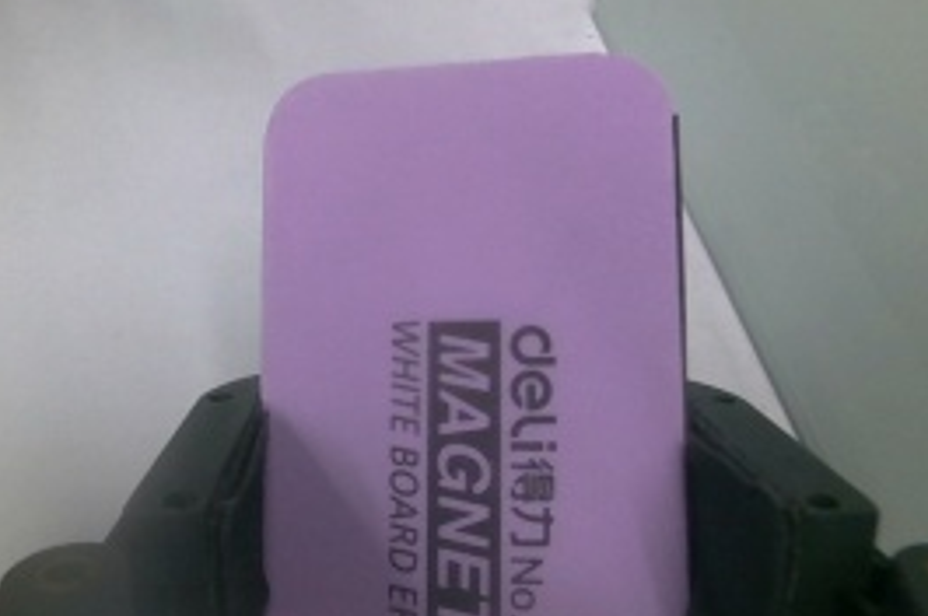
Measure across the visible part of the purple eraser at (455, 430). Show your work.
Actual size ~ 4.4 cm
Edges: (271, 430), (681, 430)
Apparent size = 681 - 271 = 410 px
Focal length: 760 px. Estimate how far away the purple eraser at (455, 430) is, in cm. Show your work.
Depth = focal length * actual size / apparent size = 760 * 4.4 / 410 = 8.2 cm
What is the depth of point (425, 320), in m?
0.081
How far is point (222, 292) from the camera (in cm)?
18.0
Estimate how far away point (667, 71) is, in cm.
18.4
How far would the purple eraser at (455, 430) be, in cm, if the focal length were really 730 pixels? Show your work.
Depth = focal length * actual size / apparent size = 730 * 4.4 / 410 = 7.8 cm
